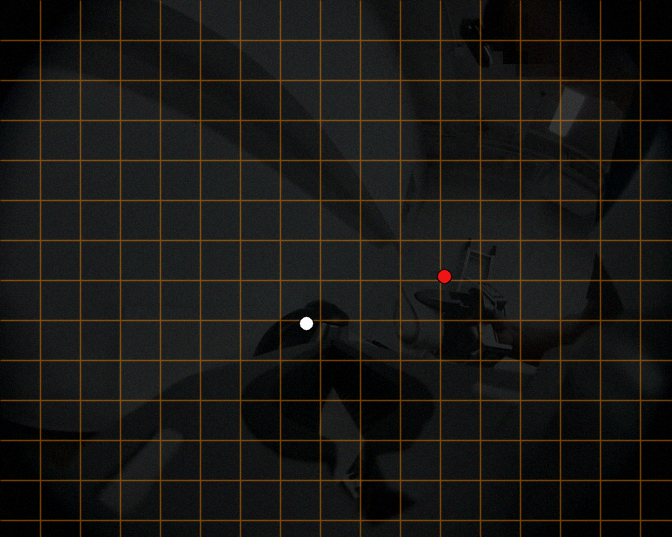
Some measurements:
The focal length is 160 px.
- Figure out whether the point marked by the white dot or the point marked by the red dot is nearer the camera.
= point marked by the white dot
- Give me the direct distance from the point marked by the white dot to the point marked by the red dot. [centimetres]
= 212.4
